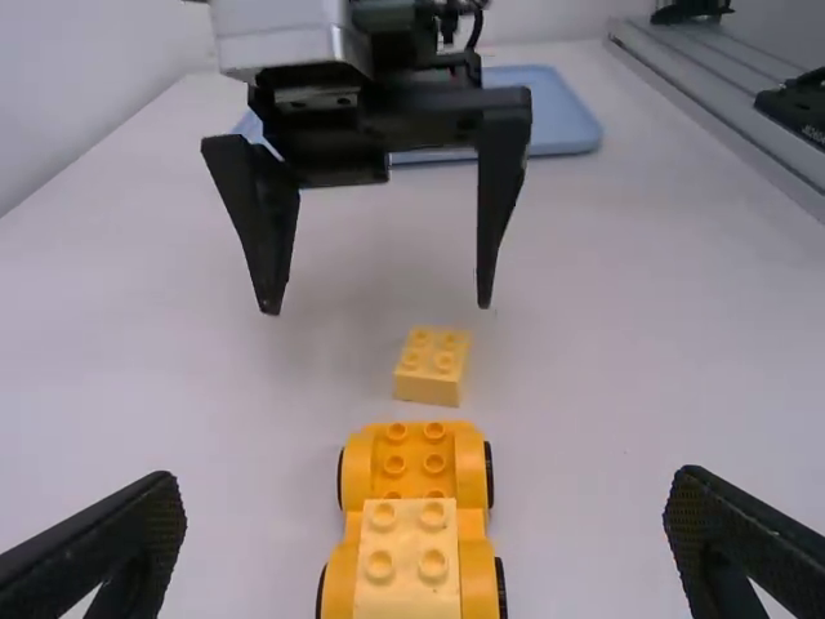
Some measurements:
After a 20cm push forward along its pointing axis, is the end effector still shy of the yellow studded block at pixel (428, 374)?
Answer: no
